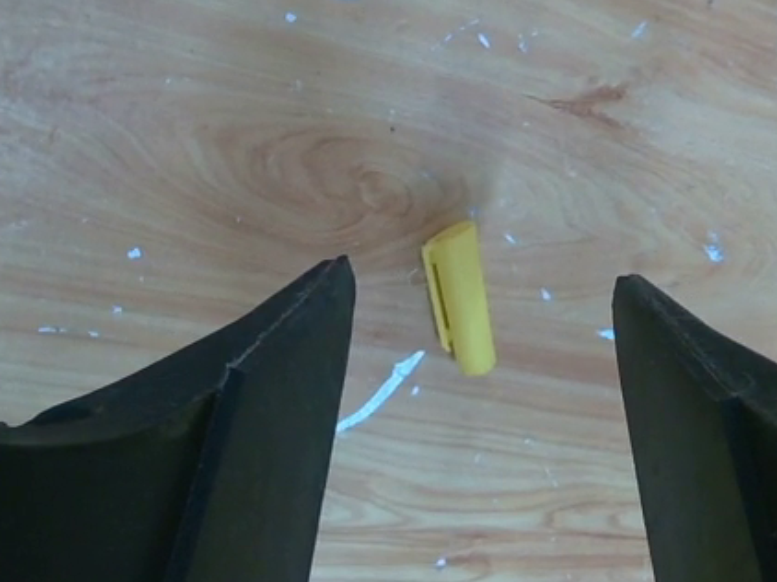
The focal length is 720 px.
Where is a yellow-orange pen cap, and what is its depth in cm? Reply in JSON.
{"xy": [455, 251], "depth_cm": 18.6}
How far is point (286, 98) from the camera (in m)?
0.172
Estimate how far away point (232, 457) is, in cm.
7.6
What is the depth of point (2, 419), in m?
0.166
